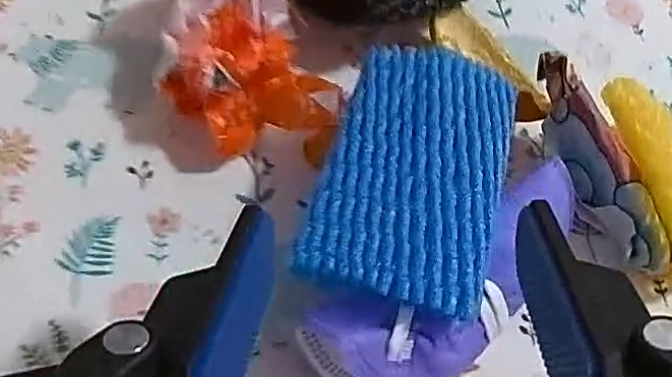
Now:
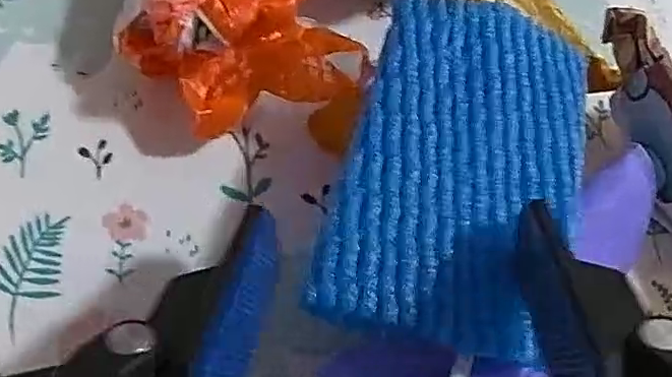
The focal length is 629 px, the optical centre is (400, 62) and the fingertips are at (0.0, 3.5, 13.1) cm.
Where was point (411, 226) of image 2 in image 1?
[368, 213]
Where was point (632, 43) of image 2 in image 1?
[559, 78]
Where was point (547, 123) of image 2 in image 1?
[479, 143]
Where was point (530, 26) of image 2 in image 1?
[468, 68]
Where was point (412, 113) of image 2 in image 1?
[369, 136]
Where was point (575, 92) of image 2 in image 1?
[504, 119]
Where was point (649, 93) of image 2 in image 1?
[569, 118]
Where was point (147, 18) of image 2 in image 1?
[180, 69]
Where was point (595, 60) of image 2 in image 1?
[528, 94]
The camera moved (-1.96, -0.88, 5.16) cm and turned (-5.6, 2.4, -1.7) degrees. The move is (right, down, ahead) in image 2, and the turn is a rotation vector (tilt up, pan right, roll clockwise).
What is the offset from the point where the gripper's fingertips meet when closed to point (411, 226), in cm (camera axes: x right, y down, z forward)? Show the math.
Match in image 1: (368, 213)
Lens distortion: small
Corrected for the turn = (368, 213) rotated by (5.6, -2.4, 1.7) degrees = (339, 148)
Disparity in y = 148 - 226 = -78 px
Pixels from centre = 148 - 62 = 86 px
Depth = (focal length * move down - pixels from centre * move ahead) / disparity = (629 * (-0.88) - 86 * 5.16) / (-78) = (-553.52 - 443.76) / (-78) = -997.28 / (-78) = 12.8 cm
Right of the camera = (x - centre x) * depth / focal length = (411 - 400) * 12.8 / 629 = 0.2 cm
Down from the camera = (y - centre y) * depth / focal length = (226 - 62) * 12.8 / 629 = 3.3 cm
Offset = (right, down, depth) - fingertips = (0.2, 3.3, 12.8) - (0.0, 3.5, 13.1) = (0.2, -0.2, -0.3) cm
Between the fingers? yes
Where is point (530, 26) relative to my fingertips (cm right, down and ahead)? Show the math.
Match in image 1: (468, 68)
Lens distortion: small
Corrected for the turn = (468, 68) rotated by (5.6, -2.4, 1.7) degrees = (442, 8)
Disparity in x = 442 - 530 = -88 px
Pixels from centre = 442 - 400 = 42 px
Depth = (focal length * move right - pixels from centre * move ahead) / disparity = (629 * (-1.96) - 42 * 5.16) / (-88) = (-1232.84 - 216.72) / (-88) = -1449.56 / (-88) = 16.5 cm
Right of the camera = (x - centre x) * depth / focal length = (530 - 400) * 16.5 / 629 = 3.4 cm
Down from the camera = (y - centre y) * depth / focal length = (26 - 62) * 16.5 / 629 = -0.9 cm
Offset = (right, down, depth) - fingertips = (3.4, -0.9, 16.5) - (0.0, 3.5, 13.1) = (3.4, -4.4, 3.4) cm
Between the fingers? no
